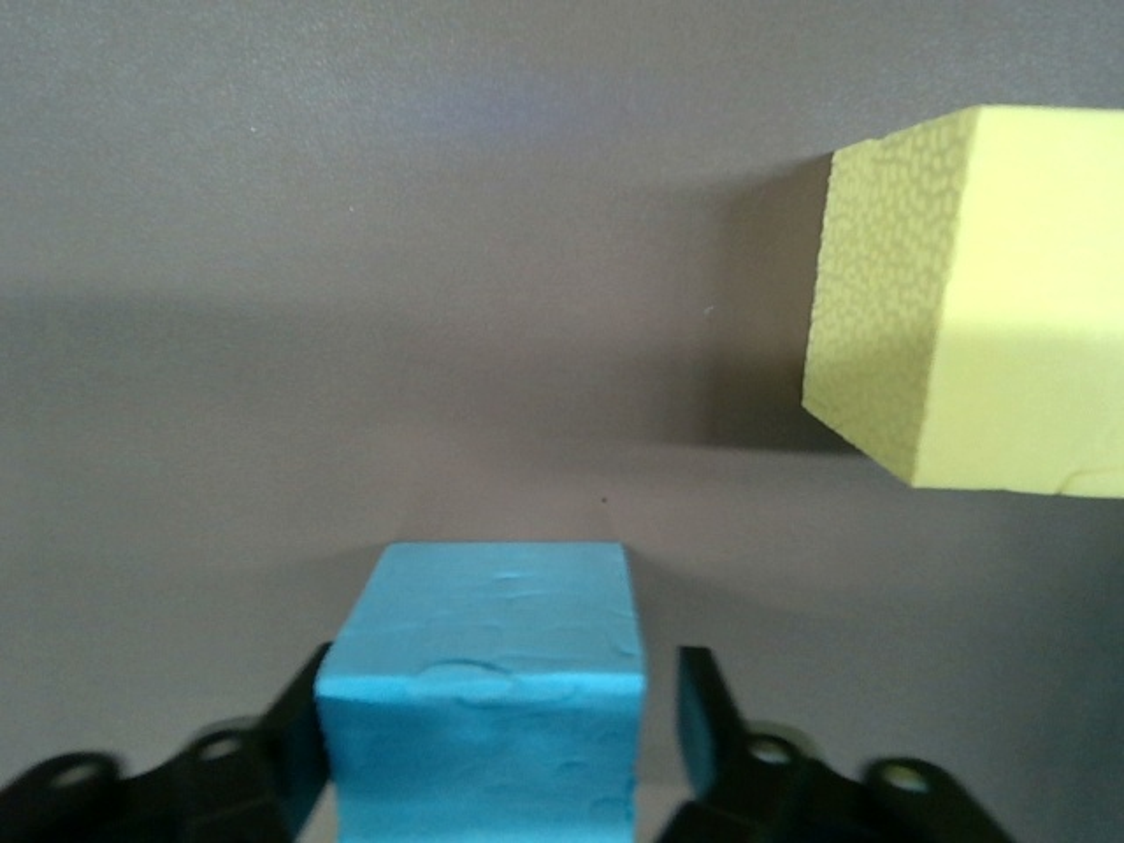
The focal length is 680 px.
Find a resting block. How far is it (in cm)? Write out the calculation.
Pixel: (482, 677)
Opposite edges: (317, 692), (643, 692)
Apparent span = 643 − 317 = 326 px
True span ≈ 6.0 cm
Distance from the camera = focal length × true span / apparent span = 680 × 6.0 / 326 = 12.5 cm
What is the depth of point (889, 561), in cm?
17.8
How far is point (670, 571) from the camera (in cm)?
17.9
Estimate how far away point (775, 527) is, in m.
0.176
